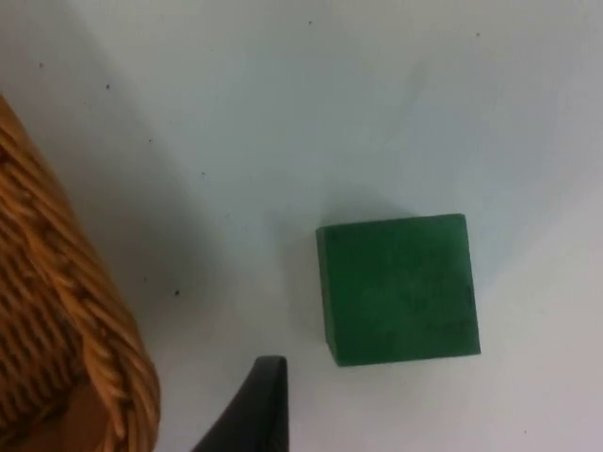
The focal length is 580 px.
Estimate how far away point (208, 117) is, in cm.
24.5
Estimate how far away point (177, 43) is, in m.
0.25
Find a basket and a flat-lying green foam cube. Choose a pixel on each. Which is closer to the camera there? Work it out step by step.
Basket: pixel (80, 385), depth ≈ 22.6 cm
Flat-lying green foam cube: pixel (397, 282), depth ≈ 19.5 cm
Compare the depths: 19.5 < 22.6
Answer: flat-lying green foam cube
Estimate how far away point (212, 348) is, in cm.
24.1
